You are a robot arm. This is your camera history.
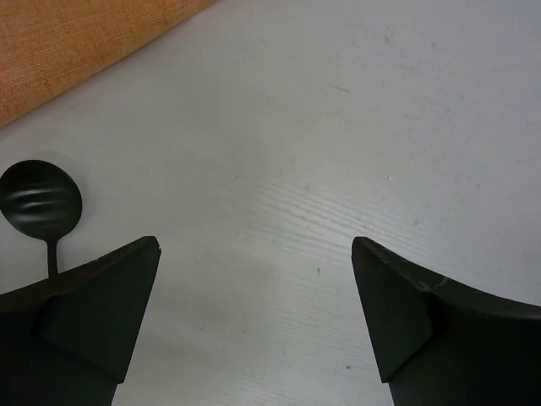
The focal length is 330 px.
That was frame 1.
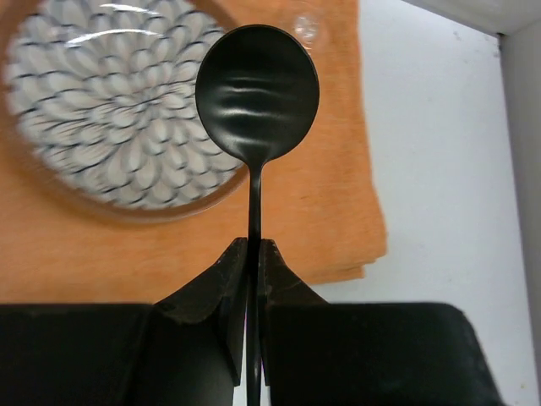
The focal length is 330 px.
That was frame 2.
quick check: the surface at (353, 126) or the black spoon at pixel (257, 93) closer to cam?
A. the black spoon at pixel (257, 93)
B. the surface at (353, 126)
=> A. the black spoon at pixel (257, 93)
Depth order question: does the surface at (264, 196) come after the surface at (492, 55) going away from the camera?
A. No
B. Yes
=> A. No
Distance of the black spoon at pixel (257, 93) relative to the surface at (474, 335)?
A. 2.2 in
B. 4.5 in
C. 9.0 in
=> B. 4.5 in
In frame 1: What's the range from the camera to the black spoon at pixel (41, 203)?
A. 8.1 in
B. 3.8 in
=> A. 8.1 in
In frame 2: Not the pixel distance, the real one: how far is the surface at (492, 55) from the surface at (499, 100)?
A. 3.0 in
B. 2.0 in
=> A. 3.0 in
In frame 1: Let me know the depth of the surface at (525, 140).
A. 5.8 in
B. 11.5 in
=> B. 11.5 in
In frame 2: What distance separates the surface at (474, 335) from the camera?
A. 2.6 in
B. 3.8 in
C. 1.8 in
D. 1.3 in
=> D. 1.3 in
